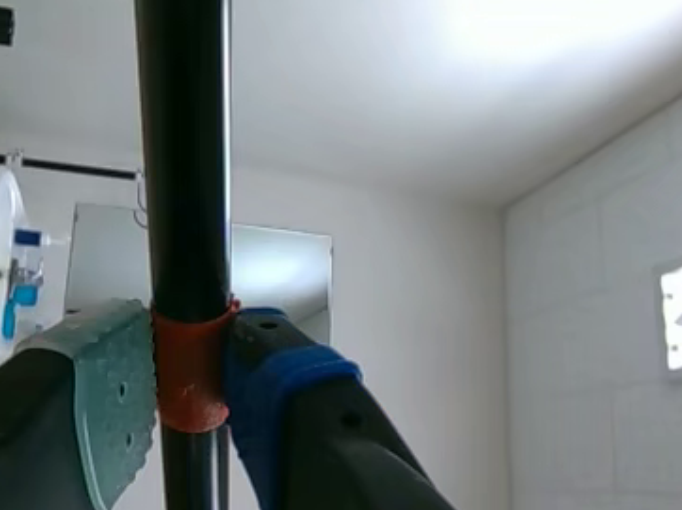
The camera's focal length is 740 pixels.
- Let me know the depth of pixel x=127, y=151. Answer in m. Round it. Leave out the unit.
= 2.5
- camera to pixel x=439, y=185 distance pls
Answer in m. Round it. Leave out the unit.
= 2.8
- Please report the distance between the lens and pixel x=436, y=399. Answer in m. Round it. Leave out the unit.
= 2.7
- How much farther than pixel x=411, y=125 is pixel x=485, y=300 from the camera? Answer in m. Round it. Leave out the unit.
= 0.5
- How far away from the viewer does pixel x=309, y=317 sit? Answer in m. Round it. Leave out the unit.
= 2.7
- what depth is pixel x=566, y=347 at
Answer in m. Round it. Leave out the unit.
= 2.5
